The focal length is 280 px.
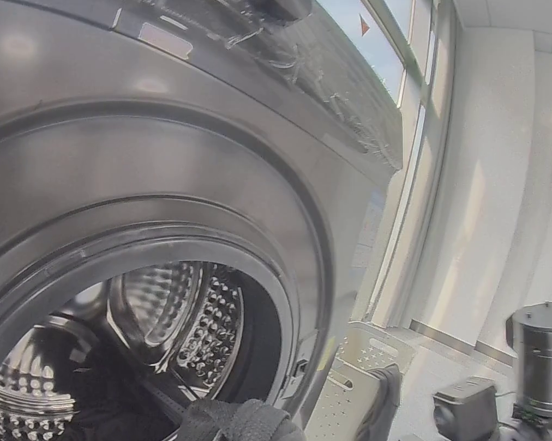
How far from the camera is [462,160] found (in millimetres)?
2060

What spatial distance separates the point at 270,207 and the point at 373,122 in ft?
0.549

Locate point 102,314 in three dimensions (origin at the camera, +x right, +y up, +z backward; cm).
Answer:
(-28.1, -14.6, -39.0)

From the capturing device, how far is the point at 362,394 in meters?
0.587

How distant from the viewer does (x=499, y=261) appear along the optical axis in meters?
1.865

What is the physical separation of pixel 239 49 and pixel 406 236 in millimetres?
2087

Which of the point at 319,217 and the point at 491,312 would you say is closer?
the point at 319,217

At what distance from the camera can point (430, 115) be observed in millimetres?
2056

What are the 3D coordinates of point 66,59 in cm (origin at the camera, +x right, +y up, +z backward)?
(-8.7, 7.6, -9.8)

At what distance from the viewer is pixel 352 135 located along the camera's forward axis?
0.277m

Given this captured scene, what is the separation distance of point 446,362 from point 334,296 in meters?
2.015

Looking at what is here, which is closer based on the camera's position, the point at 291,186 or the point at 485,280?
the point at 291,186

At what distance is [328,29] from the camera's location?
233 mm

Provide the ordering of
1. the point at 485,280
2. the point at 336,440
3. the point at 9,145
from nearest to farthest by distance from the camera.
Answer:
1. the point at 9,145
2. the point at 336,440
3. the point at 485,280

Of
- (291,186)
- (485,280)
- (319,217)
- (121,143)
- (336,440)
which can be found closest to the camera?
(121,143)

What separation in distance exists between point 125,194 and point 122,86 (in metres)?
0.055

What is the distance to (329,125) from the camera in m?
0.245

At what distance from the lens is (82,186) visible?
121mm

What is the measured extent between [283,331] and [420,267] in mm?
2249

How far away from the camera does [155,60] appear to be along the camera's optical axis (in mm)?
129

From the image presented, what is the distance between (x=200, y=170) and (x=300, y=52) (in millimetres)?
114

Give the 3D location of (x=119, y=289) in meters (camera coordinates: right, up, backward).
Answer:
(-0.257, -0.106, -0.412)
